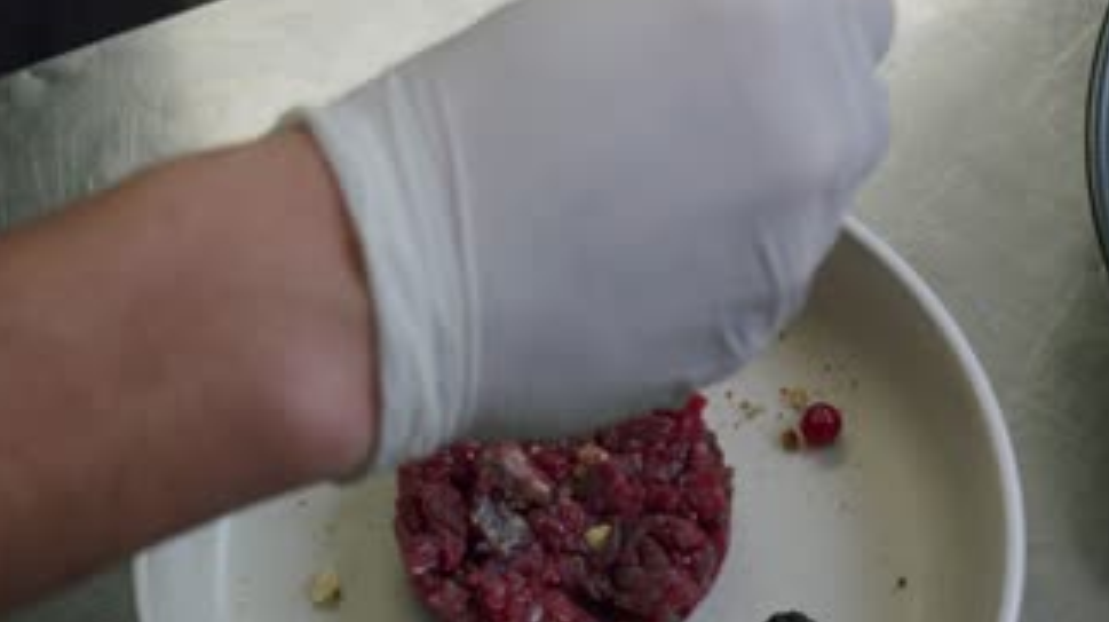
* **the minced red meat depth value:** 23.9 in
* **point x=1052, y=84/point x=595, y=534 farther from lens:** point x=1052, y=84
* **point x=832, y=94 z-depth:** 20.2 in
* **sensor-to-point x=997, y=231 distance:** 27.5 in
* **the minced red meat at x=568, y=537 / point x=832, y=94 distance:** 5.8 in
